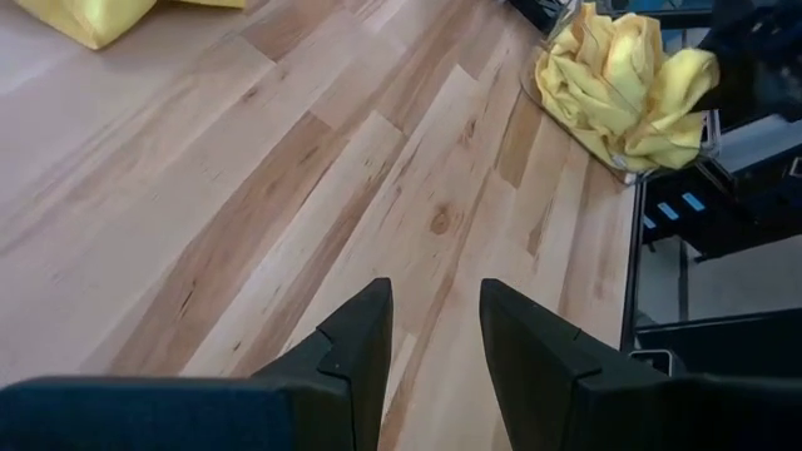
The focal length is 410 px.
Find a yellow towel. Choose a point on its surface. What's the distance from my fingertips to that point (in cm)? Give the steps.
Where the fingertips would meet: pixel (441, 300), depth: about 11.0 cm
Yellow towel: pixel (619, 93), depth: about 47.2 cm
Ahead = object depth - fingertip depth = 47.2 - 11.0 = 36.2 cm
Right of the fingertips: about 24.3 cm
Down from the fingertips: about -17.8 cm
Total distance = sqrt(ahead^2 + right^2 + down^2) = sqrt(36.2^2 + 24.3^2 + (-17.8)^2) = 47.1 cm
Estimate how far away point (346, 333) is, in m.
0.073
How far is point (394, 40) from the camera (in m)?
0.434
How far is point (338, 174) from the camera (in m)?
0.340
